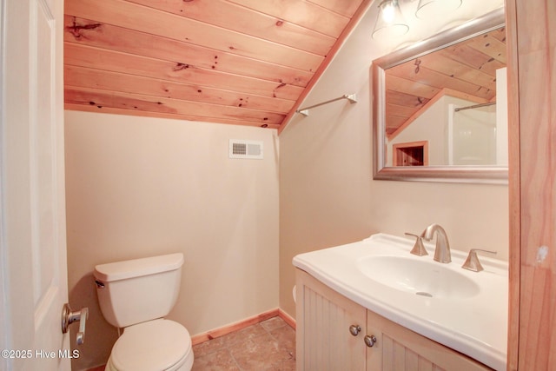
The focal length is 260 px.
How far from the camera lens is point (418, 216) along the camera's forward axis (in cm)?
128

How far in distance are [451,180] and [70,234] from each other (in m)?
2.09

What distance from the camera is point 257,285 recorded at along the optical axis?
2.27 metres

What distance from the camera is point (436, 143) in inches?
48.1

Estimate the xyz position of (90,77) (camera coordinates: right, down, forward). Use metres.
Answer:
(-1.05, -0.60, 1.46)

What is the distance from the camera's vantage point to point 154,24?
4.33 feet

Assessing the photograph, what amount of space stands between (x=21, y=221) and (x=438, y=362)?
91 cm

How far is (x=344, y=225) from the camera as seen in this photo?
1.70 metres

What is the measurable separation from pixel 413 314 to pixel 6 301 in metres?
0.82

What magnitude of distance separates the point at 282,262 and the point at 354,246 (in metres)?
1.12

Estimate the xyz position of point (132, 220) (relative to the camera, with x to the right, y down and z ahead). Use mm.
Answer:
(-973, 232, 1749)

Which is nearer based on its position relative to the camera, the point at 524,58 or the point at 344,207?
the point at 524,58

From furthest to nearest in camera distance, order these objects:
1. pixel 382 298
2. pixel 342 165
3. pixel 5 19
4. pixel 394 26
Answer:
pixel 342 165
pixel 394 26
pixel 382 298
pixel 5 19

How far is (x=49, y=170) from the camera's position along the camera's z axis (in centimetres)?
60

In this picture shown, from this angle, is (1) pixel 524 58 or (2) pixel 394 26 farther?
(2) pixel 394 26

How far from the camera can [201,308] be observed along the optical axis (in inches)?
79.6

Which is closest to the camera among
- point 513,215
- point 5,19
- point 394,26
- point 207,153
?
point 5,19

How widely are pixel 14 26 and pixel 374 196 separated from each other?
1485 millimetres

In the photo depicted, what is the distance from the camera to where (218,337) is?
6.73 feet

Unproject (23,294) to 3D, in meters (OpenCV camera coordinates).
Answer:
(-0.38, 0.16, 0.39)

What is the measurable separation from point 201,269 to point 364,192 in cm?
134

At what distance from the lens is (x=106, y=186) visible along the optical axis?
1665 millimetres

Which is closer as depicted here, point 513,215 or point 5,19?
point 5,19
